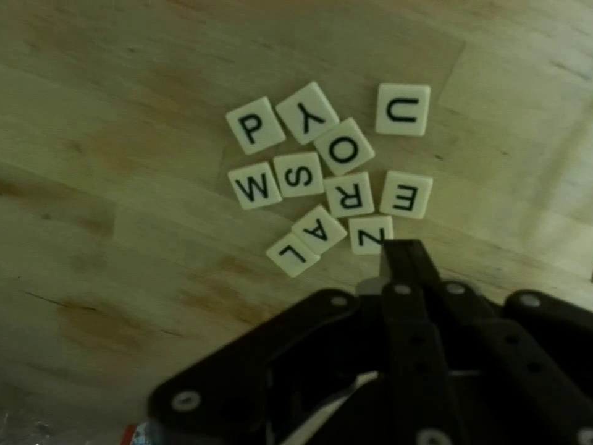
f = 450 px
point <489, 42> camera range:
155 millimeters
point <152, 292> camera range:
240 millimeters
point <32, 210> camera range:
226 millimeters
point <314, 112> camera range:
173 millimeters
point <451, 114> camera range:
169 millimeters
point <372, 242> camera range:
197 millimeters
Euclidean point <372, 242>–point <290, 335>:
100 millimeters
